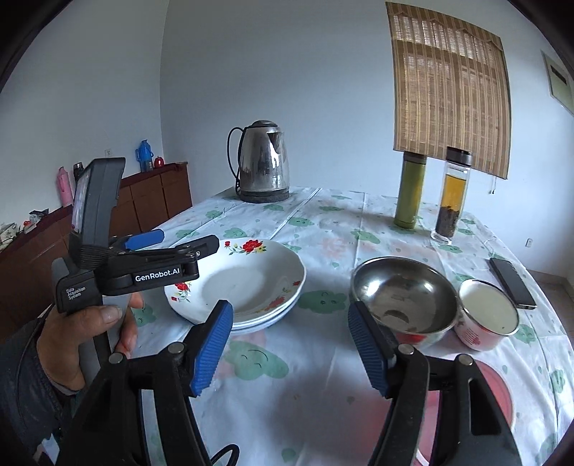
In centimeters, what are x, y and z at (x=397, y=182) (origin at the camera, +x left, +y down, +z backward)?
(-91.3, -54.4, -164.2)

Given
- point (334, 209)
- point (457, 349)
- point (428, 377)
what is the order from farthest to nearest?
point (334, 209) → point (457, 349) → point (428, 377)

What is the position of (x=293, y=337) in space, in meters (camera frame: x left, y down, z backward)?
(-0.004, 0.101, -0.231)

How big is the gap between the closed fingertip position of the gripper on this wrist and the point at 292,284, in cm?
12.6

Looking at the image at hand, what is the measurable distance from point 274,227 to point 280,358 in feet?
1.058

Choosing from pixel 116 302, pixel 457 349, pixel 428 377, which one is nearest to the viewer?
pixel 428 377

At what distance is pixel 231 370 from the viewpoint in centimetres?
19.1

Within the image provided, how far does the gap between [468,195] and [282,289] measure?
2030 millimetres

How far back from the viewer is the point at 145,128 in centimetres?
193.0

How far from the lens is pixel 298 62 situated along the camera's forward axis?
139.9 cm

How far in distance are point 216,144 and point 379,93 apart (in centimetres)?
165.5

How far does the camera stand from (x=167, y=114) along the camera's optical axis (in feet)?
6.671

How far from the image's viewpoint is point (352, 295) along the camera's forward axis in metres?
0.207

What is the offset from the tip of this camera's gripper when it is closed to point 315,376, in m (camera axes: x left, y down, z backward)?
(-0.024, 0.089, -0.056)

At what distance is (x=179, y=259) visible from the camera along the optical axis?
14.7 cm

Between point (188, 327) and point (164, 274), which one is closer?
point (164, 274)

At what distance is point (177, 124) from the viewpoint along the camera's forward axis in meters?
2.058

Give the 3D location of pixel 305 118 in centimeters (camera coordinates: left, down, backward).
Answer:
(-14.1, -109.2, -164.4)

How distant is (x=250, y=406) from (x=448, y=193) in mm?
524

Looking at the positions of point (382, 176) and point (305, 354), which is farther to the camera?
point (382, 176)

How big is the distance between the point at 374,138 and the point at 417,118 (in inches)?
16.96

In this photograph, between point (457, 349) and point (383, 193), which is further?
point (383, 193)

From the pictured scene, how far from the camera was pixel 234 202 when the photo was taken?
0.662 m

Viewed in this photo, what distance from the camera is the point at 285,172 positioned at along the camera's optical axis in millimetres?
662

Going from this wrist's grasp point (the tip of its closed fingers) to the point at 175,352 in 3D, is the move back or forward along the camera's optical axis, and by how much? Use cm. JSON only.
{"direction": "back", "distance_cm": 5.8}

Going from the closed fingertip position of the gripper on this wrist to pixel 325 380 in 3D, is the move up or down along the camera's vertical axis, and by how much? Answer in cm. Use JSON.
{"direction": "down", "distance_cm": 9.2}

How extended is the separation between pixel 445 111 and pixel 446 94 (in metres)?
0.172
